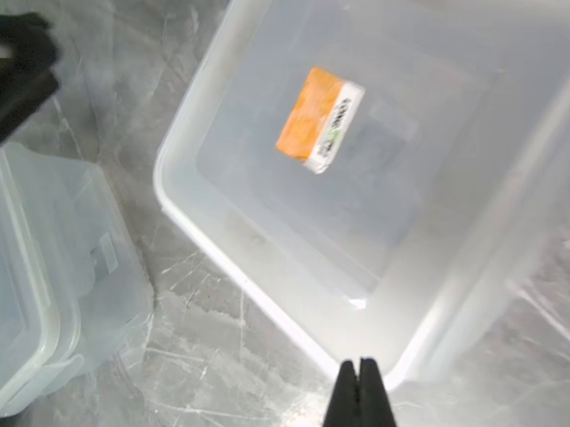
Query: camera to the point at <187, 273> distance pls
Result: approximately 30 centimeters
Query: camera to the point at <90, 272> distance pls
Result: approximately 29 centimeters
Query: camera to the point at <36, 257> distance pls
Result: approximately 28 centimeters
Query: camera to the point at <74, 321> distance pls
Result: approximately 27 centimeters
Query: camera to the point at <259, 332> distance pls
Result: approximately 26 centimeters
Query: camera to the point at <146, 224> distance pls
Result: approximately 33 centimeters
Query: the camera and the point at <174, 339> more than 20 centimeters apart? Return a boolean.
Result: true
